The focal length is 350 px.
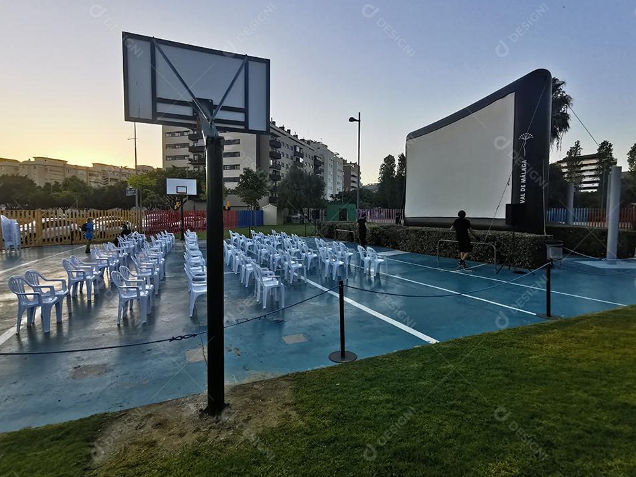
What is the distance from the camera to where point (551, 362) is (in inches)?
162

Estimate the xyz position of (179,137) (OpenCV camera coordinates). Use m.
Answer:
(-30.39, -22.15, 75.65)

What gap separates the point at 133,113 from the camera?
427cm

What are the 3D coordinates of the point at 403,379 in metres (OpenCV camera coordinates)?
(0.91, 1.51, 3.76)

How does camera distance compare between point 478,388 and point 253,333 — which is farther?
point 253,333

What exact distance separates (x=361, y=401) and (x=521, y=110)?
40.3ft

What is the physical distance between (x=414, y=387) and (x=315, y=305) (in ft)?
12.1

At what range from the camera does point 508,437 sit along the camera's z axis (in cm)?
279

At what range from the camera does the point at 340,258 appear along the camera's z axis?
10380mm

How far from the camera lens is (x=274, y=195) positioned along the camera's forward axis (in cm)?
6342

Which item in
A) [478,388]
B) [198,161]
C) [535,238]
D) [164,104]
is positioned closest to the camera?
[478,388]

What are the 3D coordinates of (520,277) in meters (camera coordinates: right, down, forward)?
(5.14, 0.98, 8.85)

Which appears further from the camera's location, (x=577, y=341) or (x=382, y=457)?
(x=577, y=341)

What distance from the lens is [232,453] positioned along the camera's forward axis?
2655 millimetres

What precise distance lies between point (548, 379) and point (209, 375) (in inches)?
137

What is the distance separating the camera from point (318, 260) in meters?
11.4

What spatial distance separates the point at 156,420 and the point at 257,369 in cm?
135

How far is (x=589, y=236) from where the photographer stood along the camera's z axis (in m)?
12.9

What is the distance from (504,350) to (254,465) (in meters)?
3.48

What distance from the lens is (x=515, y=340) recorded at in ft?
15.9

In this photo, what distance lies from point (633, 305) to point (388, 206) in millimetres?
43488

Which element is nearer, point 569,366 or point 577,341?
point 569,366

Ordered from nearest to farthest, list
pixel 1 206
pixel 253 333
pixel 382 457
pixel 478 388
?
pixel 382 457, pixel 478 388, pixel 253 333, pixel 1 206
